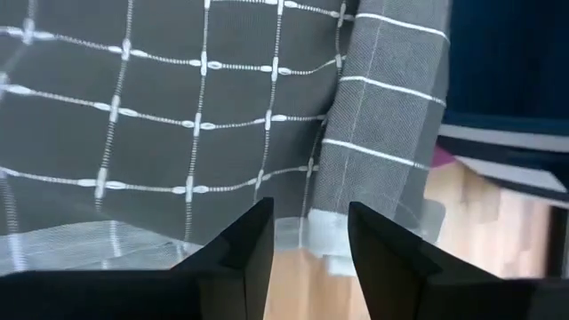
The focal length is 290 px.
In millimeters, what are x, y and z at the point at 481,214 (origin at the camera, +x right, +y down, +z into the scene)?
(201, 54, 292)

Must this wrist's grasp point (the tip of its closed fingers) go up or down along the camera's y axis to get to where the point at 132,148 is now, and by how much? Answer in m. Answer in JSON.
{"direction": "up", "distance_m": 0.025}

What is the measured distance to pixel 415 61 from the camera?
0.527 ft

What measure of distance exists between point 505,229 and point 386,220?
326 millimetres

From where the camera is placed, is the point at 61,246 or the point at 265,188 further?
the point at 265,188

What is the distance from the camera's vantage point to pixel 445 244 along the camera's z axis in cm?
26.3

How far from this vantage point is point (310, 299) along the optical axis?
0.197m

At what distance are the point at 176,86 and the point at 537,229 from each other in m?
0.454

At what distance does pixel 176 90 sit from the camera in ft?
0.463

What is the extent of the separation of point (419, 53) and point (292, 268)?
151 millimetres

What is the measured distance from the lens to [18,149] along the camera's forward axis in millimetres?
112

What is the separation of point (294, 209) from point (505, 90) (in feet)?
0.874

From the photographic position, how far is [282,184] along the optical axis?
0.177m

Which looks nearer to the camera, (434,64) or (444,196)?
(434,64)

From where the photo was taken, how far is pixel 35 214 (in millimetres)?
119

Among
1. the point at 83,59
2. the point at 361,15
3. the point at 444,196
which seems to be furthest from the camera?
the point at 444,196

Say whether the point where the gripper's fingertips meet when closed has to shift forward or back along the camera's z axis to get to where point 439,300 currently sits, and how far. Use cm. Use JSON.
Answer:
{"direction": "back", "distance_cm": 5.5}

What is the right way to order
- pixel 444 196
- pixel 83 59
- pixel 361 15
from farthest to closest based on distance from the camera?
pixel 444 196, pixel 361 15, pixel 83 59

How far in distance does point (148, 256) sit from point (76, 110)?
0.247ft

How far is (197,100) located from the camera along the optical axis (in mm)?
147

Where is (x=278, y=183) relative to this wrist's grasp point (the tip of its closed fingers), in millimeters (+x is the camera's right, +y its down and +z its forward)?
(-15, -5, 67)

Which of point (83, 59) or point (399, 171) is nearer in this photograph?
point (83, 59)

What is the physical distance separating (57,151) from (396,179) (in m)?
0.165

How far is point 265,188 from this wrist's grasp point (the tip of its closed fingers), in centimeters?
6.8

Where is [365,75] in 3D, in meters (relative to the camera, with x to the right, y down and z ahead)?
(0.044, -0.048, 0.158)

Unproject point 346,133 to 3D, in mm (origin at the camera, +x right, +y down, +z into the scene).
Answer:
(33, -15, 158)

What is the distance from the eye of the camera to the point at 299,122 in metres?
0.173
